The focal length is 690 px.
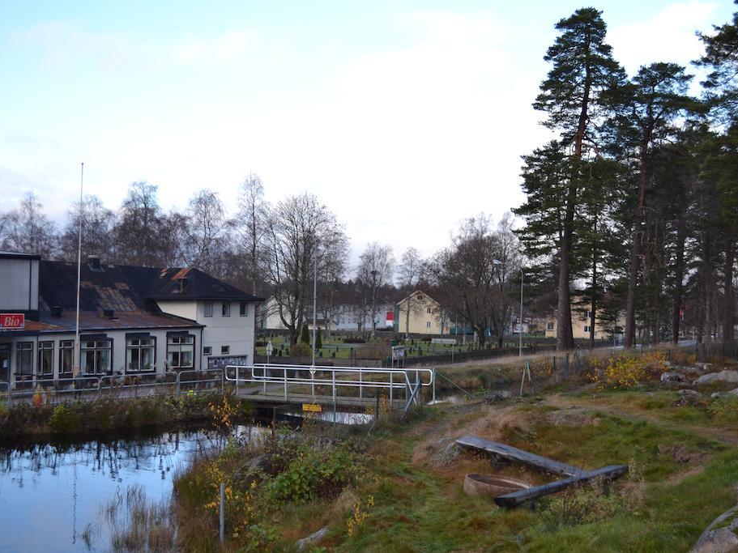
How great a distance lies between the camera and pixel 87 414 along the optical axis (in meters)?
25.1

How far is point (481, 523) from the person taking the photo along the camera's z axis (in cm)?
1022

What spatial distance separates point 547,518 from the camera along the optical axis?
9.69 metres

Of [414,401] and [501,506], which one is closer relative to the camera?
[501,506]

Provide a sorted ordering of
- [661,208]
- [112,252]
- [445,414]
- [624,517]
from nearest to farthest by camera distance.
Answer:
[624,517] < [445,414] < [661,208] < [112,252]

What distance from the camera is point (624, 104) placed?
3575cm

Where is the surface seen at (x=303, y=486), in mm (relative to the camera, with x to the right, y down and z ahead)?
(-1244, 3986, 13131)

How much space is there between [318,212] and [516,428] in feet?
133

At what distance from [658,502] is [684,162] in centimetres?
3067

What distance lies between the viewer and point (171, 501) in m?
15.3

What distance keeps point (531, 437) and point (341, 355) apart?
41344 mm

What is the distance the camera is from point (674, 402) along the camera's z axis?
17562mm

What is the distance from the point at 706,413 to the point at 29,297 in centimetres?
3064

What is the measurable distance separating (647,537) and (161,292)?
3806cm

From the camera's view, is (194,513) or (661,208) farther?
(661,208)

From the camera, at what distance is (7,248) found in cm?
7373

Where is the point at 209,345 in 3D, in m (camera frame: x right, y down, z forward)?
(-9.44, 4.08, 41.08)

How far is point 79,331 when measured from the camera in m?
34.5

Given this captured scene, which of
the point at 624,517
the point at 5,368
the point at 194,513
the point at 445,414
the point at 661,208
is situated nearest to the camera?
the point at 624,517

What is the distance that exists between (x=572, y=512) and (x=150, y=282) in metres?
38.1

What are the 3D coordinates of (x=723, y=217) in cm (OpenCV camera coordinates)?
(1777, -297, 3413)

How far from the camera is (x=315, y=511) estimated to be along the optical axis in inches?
478

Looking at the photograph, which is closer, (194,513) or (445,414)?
(194,513)
